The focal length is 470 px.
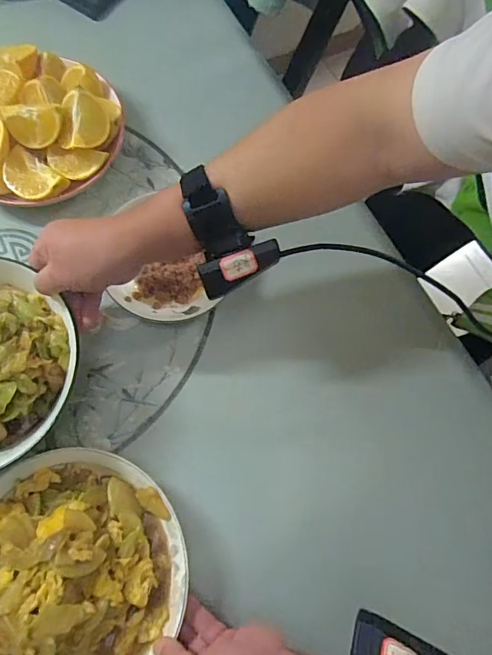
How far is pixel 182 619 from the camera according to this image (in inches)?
15.52

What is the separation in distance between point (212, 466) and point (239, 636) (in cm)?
13.6

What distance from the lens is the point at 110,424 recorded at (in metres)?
0.458

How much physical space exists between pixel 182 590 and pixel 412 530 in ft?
0.723

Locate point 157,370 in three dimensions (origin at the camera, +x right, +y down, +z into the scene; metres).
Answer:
(-0.093, 0.043, 0.481)

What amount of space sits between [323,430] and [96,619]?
25.8 cm

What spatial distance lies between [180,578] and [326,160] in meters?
0.357

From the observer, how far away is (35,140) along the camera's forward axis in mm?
463

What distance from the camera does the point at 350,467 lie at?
19.23 inches

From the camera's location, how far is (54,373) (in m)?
0.416

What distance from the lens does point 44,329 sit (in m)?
0.419

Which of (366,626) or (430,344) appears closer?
(366,626)

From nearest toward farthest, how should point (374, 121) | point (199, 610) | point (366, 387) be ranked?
point (374, 121) → point (199, 610) → point (366, 387)

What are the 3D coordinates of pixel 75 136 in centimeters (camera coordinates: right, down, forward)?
(-17.8, -20.0, 45.7)

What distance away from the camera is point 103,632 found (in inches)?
15.10

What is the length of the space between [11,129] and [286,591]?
0.521 metres

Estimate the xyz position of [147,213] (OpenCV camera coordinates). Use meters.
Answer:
(-0.079, -0.092, 0.363)

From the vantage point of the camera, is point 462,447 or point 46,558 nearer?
point 46,558

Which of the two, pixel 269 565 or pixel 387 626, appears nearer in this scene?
pixel 387 626

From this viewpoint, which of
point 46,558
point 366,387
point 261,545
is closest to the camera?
point 46,558

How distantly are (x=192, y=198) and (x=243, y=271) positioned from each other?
0.073 m

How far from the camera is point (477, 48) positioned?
0.263 meters

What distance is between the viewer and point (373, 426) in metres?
0.497
